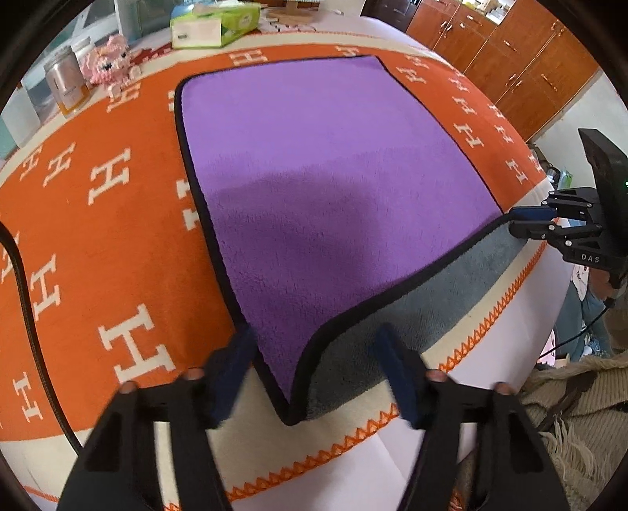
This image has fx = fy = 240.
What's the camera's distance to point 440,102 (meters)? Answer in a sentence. The camera is separated from point 440,102 by 0.275 meters.
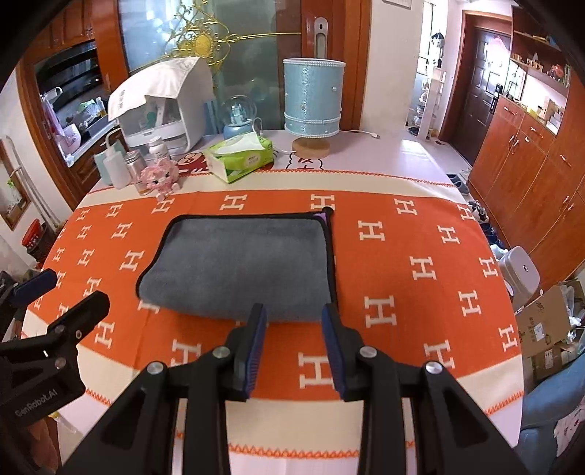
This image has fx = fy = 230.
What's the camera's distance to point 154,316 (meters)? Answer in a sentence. The camera is separated from point 154,316 by 0.283 meters.
